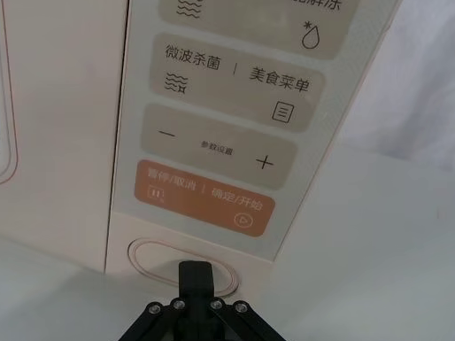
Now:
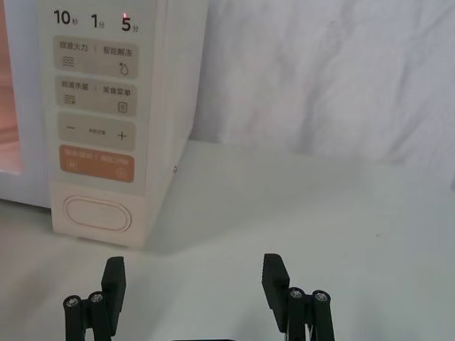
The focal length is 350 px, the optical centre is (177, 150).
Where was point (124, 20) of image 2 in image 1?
out of view
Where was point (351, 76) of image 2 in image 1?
out of view
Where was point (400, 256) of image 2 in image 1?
out of view
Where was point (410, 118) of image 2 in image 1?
out of view
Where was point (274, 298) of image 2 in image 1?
on the gripper
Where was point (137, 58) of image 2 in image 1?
[351, 14]
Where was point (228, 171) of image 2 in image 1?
[325, 180]
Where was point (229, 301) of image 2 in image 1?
out of view
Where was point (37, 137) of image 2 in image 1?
[100, 140]
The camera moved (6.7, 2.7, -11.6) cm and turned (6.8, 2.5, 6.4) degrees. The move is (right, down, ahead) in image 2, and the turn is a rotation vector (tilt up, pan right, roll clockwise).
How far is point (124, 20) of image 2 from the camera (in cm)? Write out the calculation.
Same point in image 1: out of view, so can't triangulate
Depth ≈ 21.3 cm
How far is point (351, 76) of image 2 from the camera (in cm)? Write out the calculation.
Same point in image 1: out of view, so can't triangulate
Depth ≈ 54.3 cm
